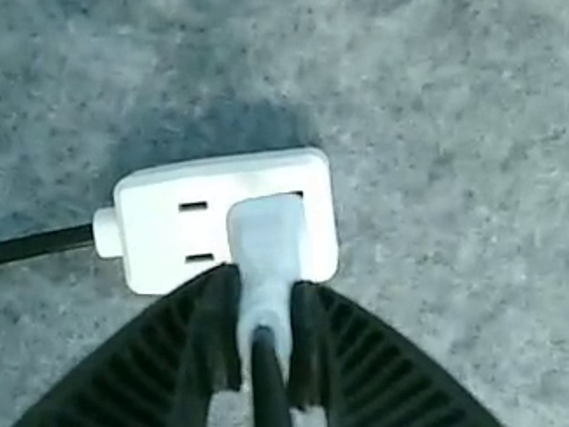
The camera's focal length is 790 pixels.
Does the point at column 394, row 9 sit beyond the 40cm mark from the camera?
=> No.
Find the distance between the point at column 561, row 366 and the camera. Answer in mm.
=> 198mm.
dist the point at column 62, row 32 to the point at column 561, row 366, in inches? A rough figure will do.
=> 6in.
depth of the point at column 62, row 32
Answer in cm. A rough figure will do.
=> 19cm.
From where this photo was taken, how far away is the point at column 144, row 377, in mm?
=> 106mm.
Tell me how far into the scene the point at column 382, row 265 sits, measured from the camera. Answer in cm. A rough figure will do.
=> 20cm.
